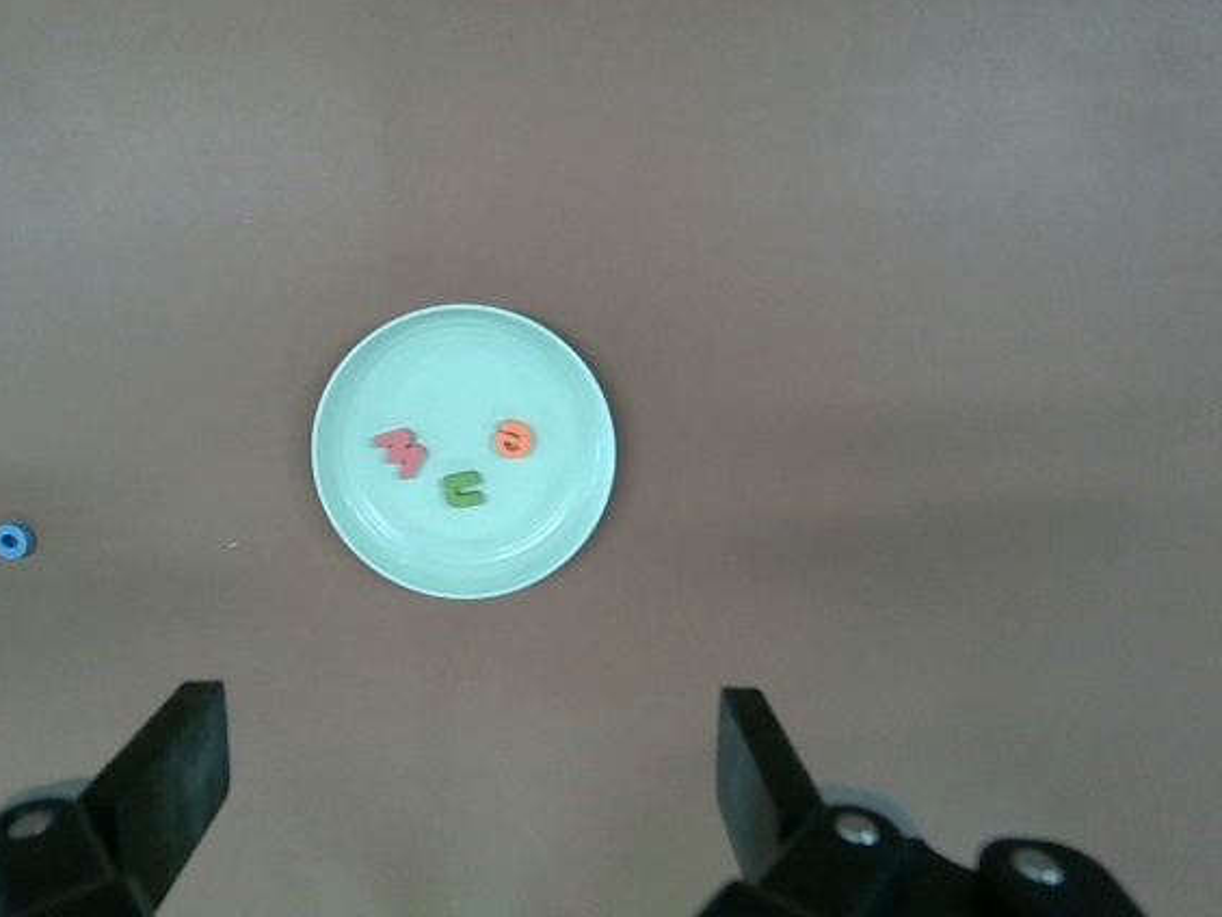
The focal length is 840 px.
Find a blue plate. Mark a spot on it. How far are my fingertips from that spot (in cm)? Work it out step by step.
Where the fingertips would meet: at (480, 706), depth: about 16.4 cm
Blue plate: at (466, 504), depth: about 57.3 cm
Forward = object depth - fingertip depth = 57.3 - 16.4 = 40.9 cm
Right of the fingertips: about -3.6 cm
Down from the fingertips: about 1.1 cm
Distance = sqrt(forward^2 + right^2 + down^2) = sqrt(40.9^2 + (-3.6)^2 + 1.1^2) = 41.1 cm
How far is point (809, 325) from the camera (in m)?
0.556
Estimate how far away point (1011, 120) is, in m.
0.532
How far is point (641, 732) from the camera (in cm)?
61.0
